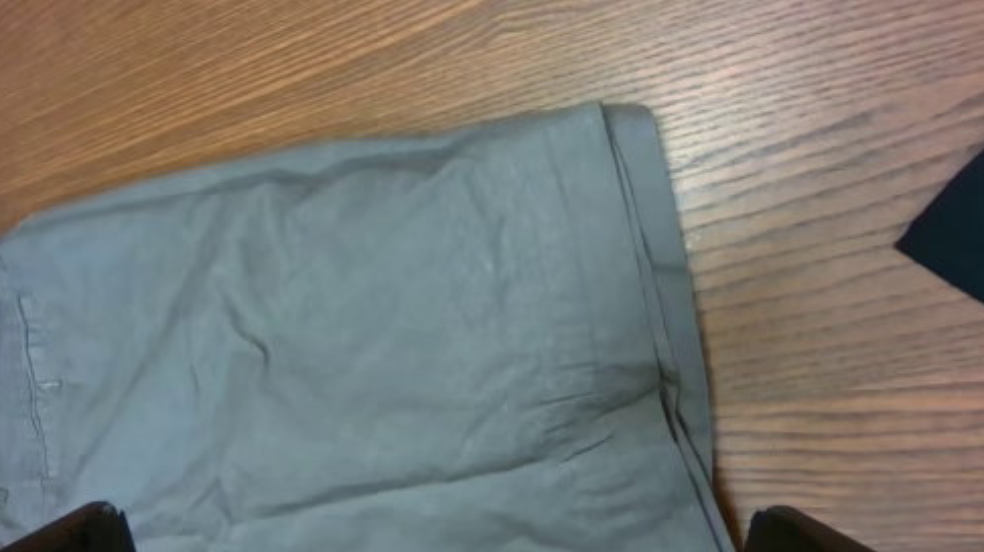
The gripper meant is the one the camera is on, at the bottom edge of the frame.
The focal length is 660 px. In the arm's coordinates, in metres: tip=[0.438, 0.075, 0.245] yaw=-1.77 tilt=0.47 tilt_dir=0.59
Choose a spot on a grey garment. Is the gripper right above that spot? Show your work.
Grey garment: pixel (317, 348)
Going straight down, the gripper lands at: (607, 319)
Error right in the image ≈ -0.164 m
Error up in the image ≈ -0.026 m
Image right, in the arm's axes = (cos(yaw), sin(yaw)) = (cos(-1.77), sin(-1.77)) = (-0.198, -0.980)
Image up, in the arm's axes = (-sin(yaw), cos(yaw)) = (0.980, -0.198)
Move = error right × image right + error up × image up = -0.164 × (-0.198, -0.980) + (-0.026) × (0.980, -0.198) = (0.007, 0.166) m
Goal = tip + move = (0.438, 0.075) + (0.007, 0.166) = (0.445, 0.241) m
Distance to move = √(0.007² + 0.166²) = 0.166 m
Lined up (within 0.02 m)? 0.166 ≥ 0.02, so no
